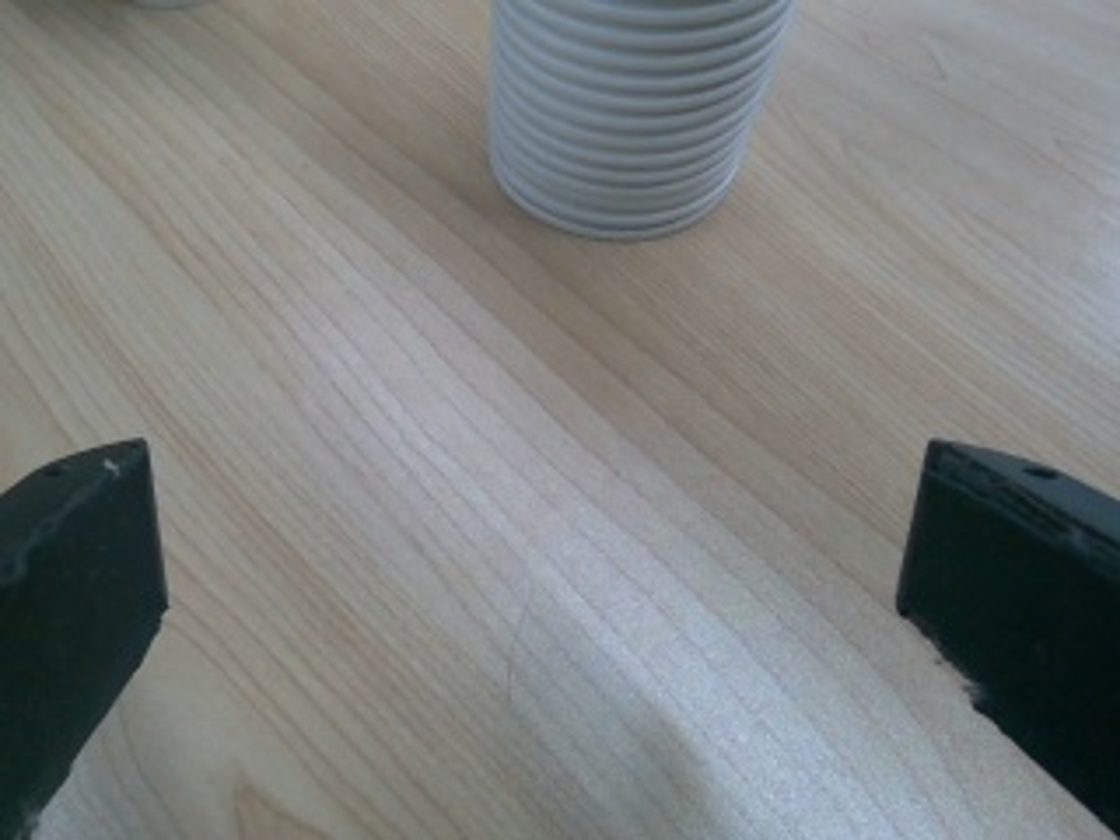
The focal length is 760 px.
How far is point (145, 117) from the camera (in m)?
0.244
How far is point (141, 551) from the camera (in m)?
0.084
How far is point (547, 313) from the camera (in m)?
0.198
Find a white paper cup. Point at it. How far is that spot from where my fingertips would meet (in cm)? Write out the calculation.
Where the fingertips would meet: pixel (520, 463), depth ~ 11.2 cm
White paper cup: pixel (628, 78), depth ~ 16.6 cm
Forward = object depth - fingertip depth = 16.6 - 11.2 = 5.4 cm
Right of the fingertips ~ 2.8 cm
Down from the fingertips ~ -8.1 cm
Distance = sqrt(forward**2 + right**2 + down**2) = sqrt(5.4**2 + 2.8**2 + (-8.1)**2) = 10.1 cm
